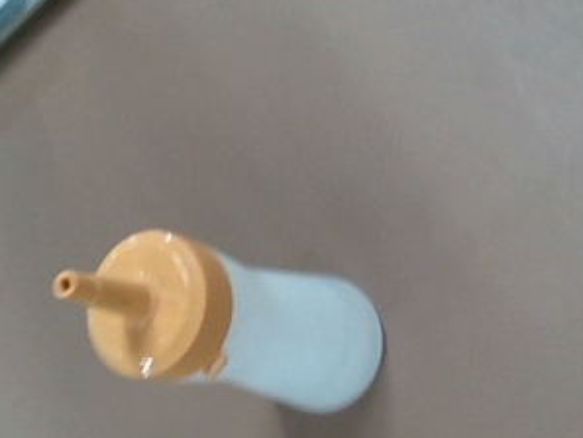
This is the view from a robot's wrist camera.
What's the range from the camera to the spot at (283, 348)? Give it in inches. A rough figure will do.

Approximately 12 in.

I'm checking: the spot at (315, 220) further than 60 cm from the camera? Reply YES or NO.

NO.

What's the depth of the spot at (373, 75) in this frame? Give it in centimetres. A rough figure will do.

43 cm, roughly.

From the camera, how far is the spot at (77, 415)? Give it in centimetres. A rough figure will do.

That's 47 cm.

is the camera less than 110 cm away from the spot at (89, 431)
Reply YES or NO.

YES.

